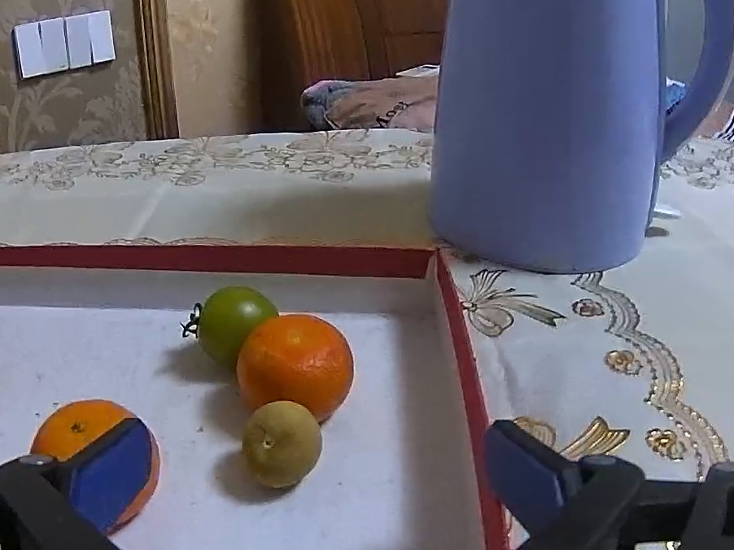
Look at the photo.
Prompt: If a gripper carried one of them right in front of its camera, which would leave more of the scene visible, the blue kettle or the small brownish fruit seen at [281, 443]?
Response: the small brownish fruit

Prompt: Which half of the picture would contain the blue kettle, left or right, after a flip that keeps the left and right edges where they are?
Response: right

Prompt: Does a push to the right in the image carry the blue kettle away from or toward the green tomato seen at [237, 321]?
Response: away from

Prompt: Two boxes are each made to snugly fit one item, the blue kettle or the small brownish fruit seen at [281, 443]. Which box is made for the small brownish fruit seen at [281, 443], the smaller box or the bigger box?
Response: the smaller box

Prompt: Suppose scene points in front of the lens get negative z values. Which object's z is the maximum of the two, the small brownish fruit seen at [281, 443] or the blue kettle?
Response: the small brownish fruit

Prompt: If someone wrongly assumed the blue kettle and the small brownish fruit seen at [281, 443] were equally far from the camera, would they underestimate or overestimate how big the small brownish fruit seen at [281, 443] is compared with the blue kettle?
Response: overestimate

